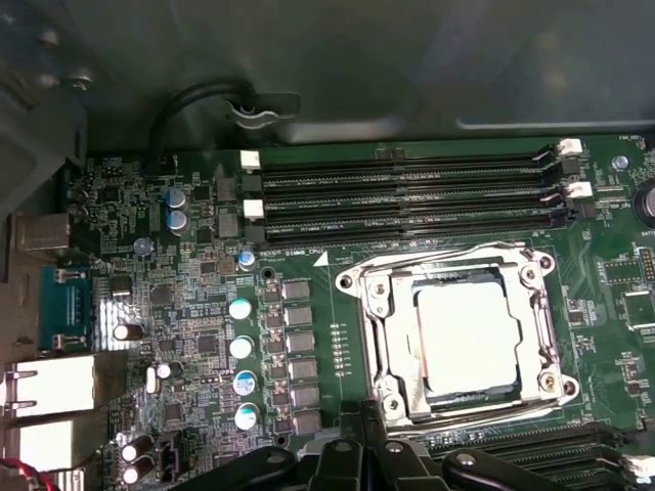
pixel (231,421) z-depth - 0.157 m
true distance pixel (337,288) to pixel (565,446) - 0.117 m
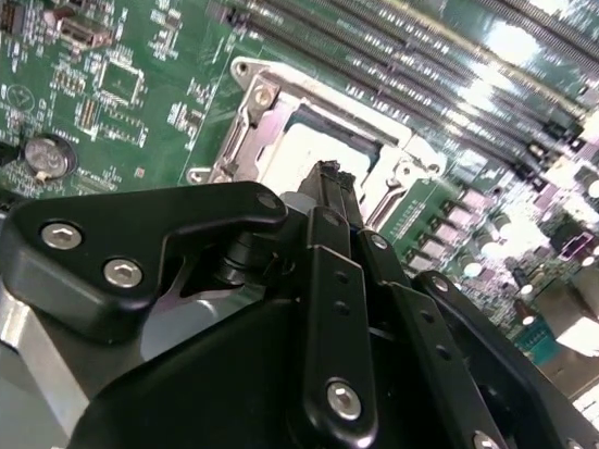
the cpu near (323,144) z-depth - 0.182 m
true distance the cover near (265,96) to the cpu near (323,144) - 0.031 m
